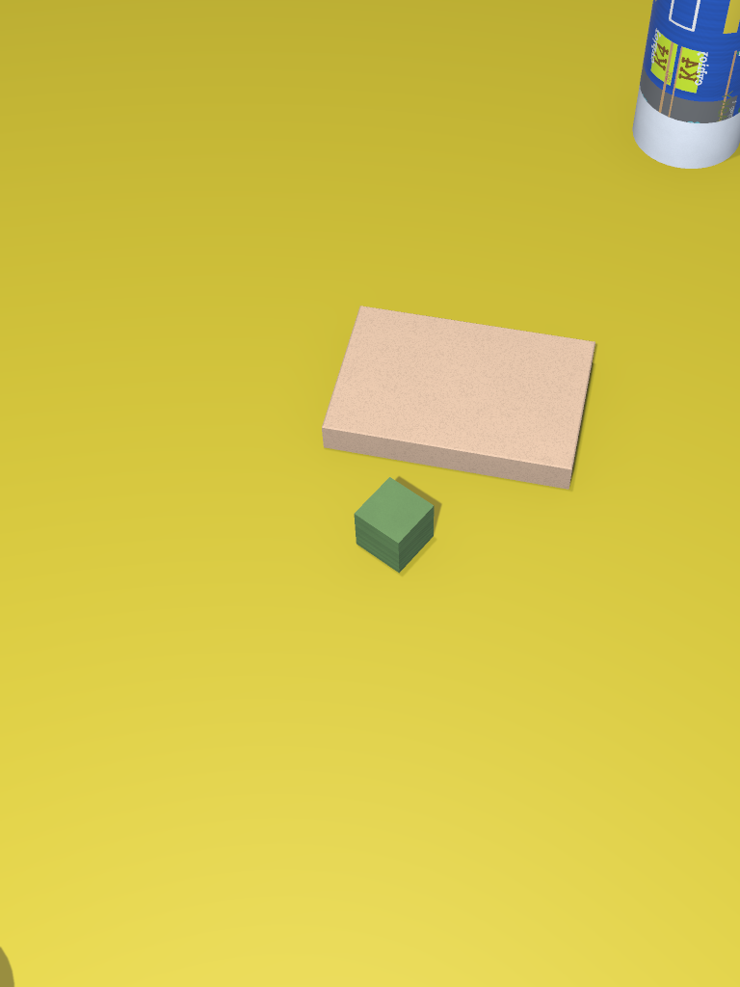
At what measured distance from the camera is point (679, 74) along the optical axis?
0.89 meters

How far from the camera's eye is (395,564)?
762mm

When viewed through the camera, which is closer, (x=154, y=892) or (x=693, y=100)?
(x=154, y=892)

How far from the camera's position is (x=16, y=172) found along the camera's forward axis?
96.4 centimetres

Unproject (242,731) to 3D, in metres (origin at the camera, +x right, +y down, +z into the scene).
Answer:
(-0.067, 0.125, 0.715)

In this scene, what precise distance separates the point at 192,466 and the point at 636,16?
52.0 centimetres

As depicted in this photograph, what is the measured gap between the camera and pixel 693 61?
0.87m

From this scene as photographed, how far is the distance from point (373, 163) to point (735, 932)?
1.861ft

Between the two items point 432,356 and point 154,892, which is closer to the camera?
point 154,892

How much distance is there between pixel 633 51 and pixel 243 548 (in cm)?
51.2

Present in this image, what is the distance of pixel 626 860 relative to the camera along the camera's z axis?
0.67 meters

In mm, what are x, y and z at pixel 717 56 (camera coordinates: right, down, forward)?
(222, -279, 866)

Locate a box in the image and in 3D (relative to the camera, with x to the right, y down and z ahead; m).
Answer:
(461, 396), at (0.054, -0.058, 0.810)

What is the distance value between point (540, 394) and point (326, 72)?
0.35m

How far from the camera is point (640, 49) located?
40.08 inches

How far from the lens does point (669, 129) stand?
36.34 inches

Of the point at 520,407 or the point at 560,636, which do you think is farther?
the point at 520,407

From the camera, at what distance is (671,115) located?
0.91 m
